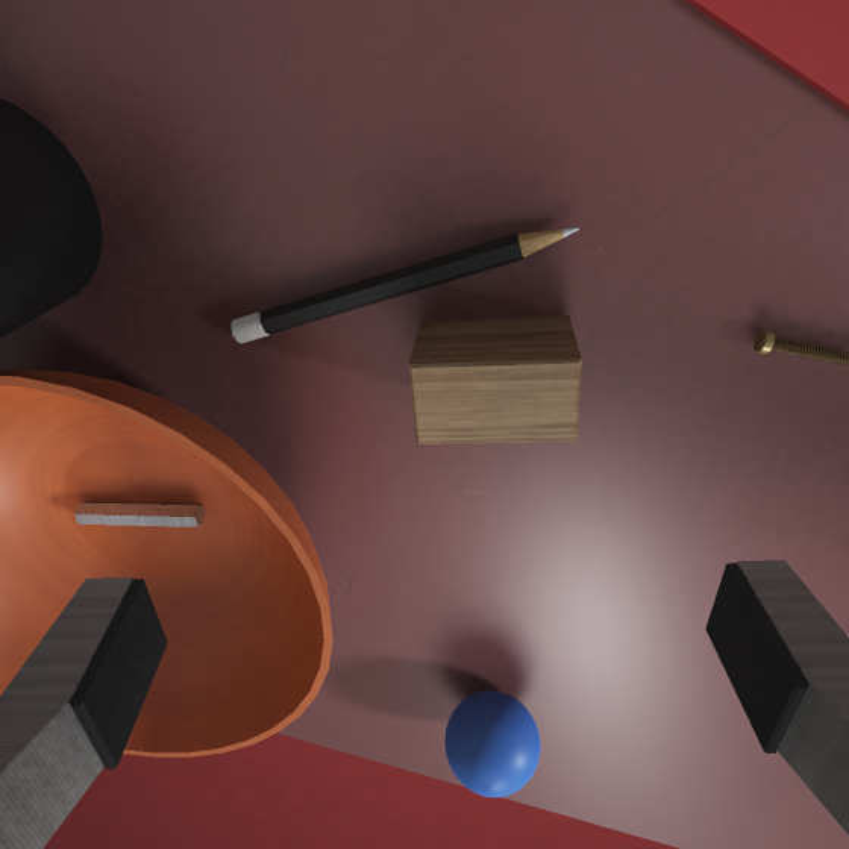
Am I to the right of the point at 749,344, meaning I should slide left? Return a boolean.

false

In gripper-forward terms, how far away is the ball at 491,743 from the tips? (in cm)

About 8.2 cm, forward only.

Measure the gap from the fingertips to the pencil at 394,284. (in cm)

11.9 cm away.

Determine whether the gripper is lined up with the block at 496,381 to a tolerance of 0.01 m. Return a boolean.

false

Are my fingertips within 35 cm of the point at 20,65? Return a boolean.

true

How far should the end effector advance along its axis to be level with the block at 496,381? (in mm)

Approximately 87 mm.

